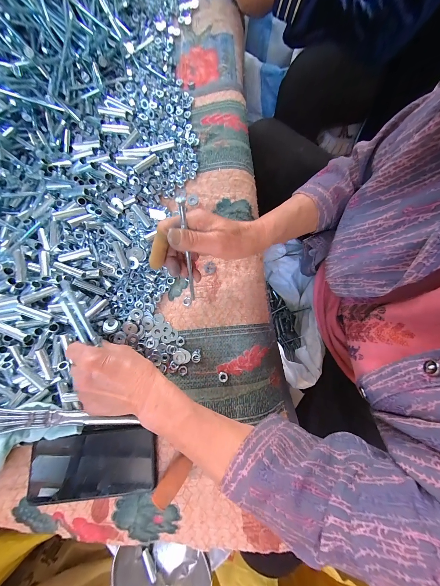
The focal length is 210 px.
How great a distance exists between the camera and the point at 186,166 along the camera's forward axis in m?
0.36

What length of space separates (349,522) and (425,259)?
222 millimetres

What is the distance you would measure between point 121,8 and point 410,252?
1.963 ft

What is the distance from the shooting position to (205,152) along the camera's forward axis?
36.5 cm

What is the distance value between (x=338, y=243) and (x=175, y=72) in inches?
17.62

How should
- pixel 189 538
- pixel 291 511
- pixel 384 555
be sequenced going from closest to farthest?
pixel 384 555 → pixel 291 511 → pixel 189 538

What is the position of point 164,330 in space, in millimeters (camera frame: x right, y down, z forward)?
(-85, 58, 323)

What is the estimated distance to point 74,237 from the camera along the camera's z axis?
0.987 ft

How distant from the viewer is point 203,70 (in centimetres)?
40.5

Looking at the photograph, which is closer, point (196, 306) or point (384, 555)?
point (384, 555)

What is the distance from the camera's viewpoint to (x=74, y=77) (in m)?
0.35

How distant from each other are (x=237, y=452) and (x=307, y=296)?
36.8 centimetres

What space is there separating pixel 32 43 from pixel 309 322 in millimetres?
682

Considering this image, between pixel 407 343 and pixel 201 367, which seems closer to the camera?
pixel 407 343

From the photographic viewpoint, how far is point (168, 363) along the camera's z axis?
0.31 metres

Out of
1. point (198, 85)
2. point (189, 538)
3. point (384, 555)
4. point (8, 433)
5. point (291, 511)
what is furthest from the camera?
point (198, 85)

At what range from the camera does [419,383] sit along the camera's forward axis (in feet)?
0.57

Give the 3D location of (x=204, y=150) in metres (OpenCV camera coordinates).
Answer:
(-0.027, -0.250, 0.366)

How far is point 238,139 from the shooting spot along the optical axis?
0.37 meters

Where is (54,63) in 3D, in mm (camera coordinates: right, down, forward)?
(-261, -362, 331)

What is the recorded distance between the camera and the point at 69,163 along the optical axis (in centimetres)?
35.0
